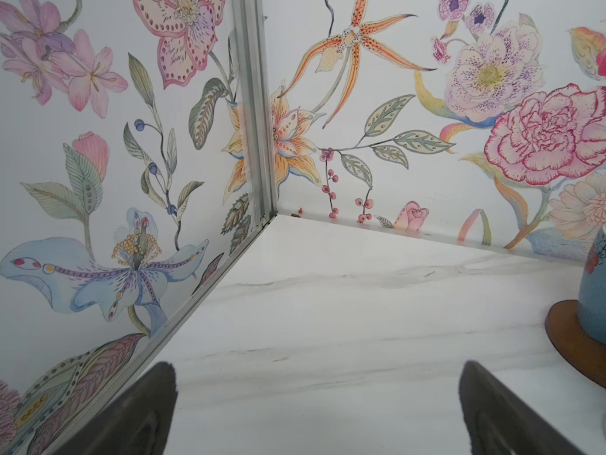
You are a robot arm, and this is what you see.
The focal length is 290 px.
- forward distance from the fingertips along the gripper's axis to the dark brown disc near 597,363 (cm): 12.5
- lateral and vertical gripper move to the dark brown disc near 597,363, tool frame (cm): right: 26.4 and down: 15.5
